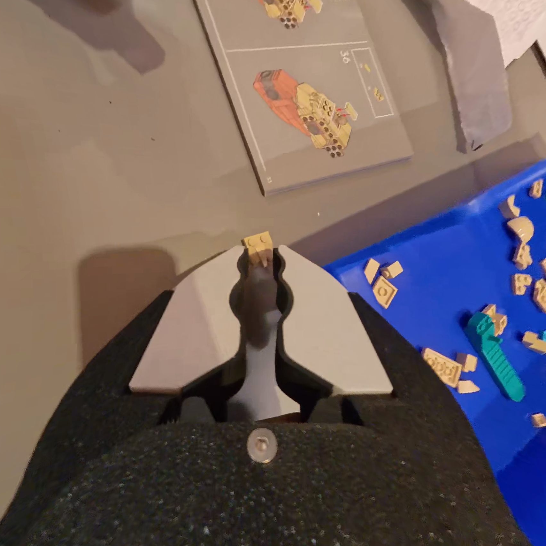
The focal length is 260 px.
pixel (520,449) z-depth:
20 cm.
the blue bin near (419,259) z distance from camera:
19 cm.
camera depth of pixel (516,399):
20 cm.
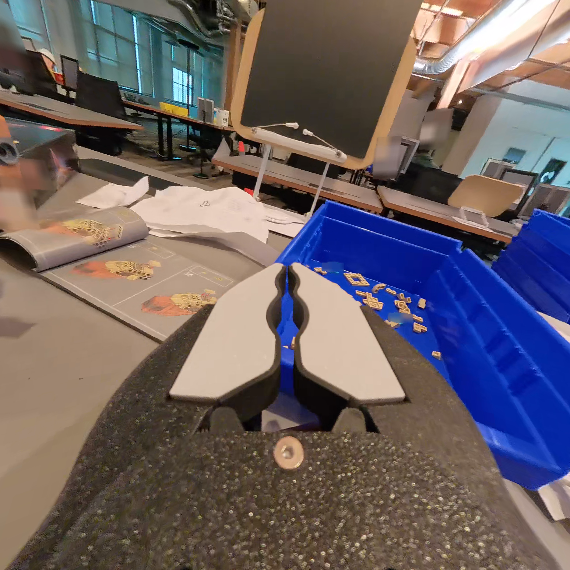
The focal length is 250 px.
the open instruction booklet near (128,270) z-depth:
29 cm.
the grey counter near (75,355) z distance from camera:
19 cm.
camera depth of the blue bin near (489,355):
22 cm.
